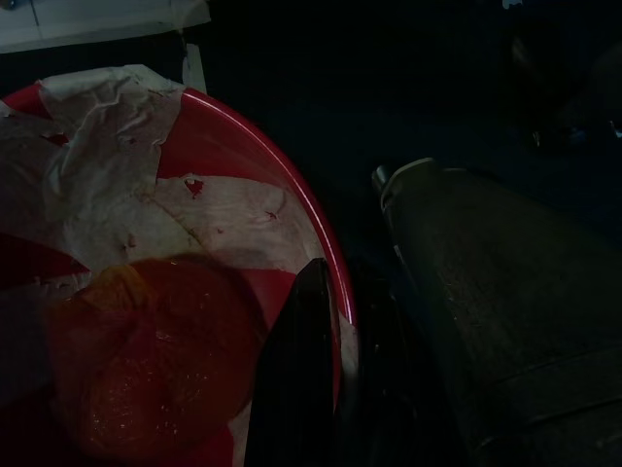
The red bowl at (242, 214) has a depth from the camera of 138 mm.
Measured point to point, the red bowl at (242, 214) and pixel (132, 334) are 52 mm apart.
From the lens, pixel (132, 334) is about 125 mm away.
From where the picture was taken, pixel (82, 171) is about 125 mm away.
